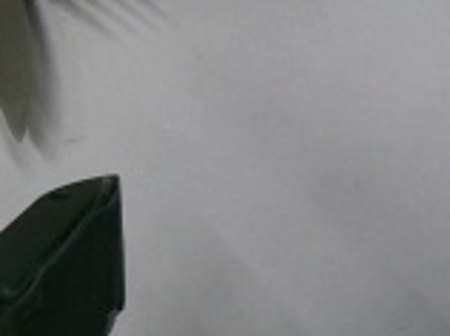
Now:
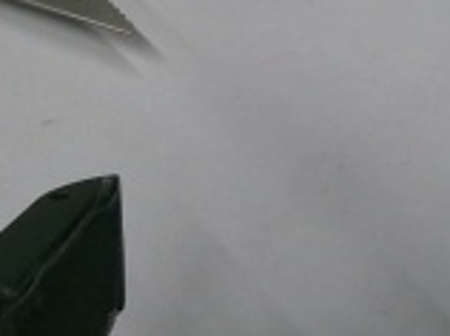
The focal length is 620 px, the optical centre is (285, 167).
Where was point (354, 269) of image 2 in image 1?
[371, 283]
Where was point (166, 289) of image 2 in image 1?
[186, 303]
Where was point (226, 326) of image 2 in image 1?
out of view
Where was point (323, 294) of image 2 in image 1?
[340, 309]
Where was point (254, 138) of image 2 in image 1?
[272, 154]
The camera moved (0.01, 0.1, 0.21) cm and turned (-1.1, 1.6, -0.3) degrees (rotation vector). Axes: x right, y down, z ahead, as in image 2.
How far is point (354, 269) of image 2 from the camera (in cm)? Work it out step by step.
Match in image 1: (371, 283)
Lens distortion: small
With the camera's turn undone = (371, 283) rotated by (1.1, -1.6, 0.3) degrees = (353, 271)
Disparity in y = 271 − 269 = 2 px, too small to triangulate
Depth ≈ 12.9 cm
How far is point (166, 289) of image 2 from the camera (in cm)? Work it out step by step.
Match in image 1: (186, 303)
Lens distortion: small
With the camera's turn undone = (186, 303) rotated by (1.1, -1.6, 0.3) degrees = (168, 291)
Disparity in x = 168 − 166 = 2 px, too small to triangulate
Depth ≈ 12.8 cm
